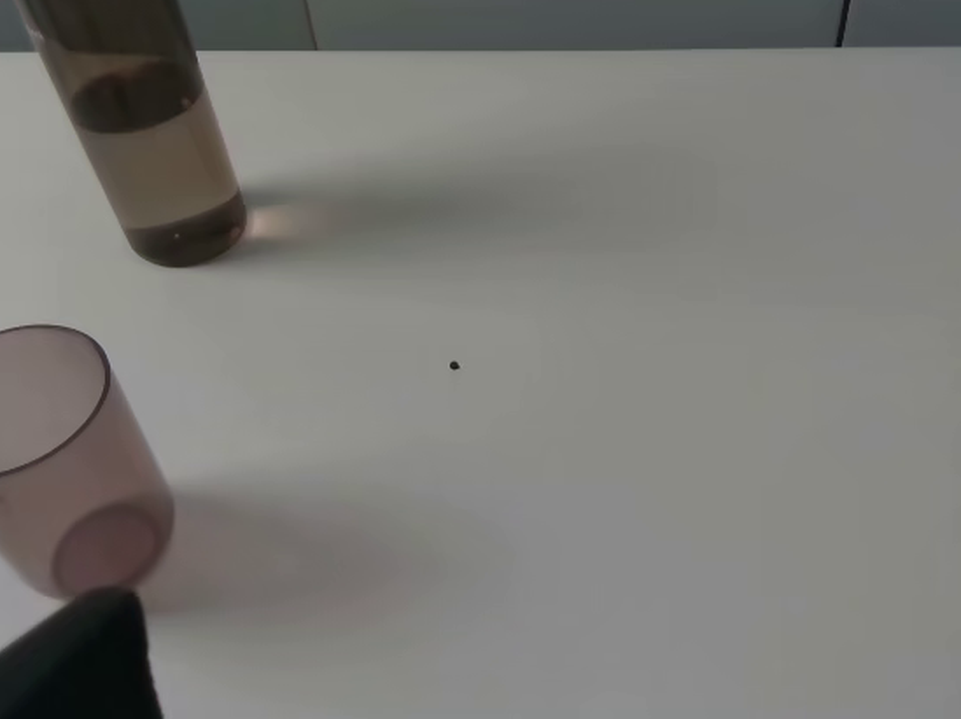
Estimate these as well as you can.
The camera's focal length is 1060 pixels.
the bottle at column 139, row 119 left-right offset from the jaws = left: 169mm
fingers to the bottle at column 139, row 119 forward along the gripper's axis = 402mm
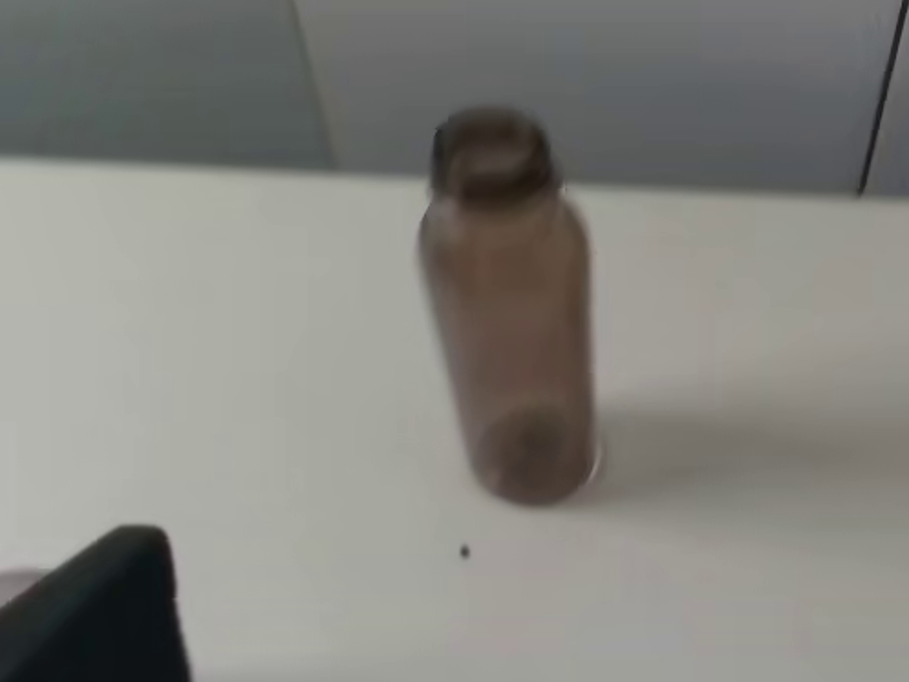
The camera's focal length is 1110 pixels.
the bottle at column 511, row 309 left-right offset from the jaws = left: 15mm
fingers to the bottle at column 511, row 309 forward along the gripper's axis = 270mm
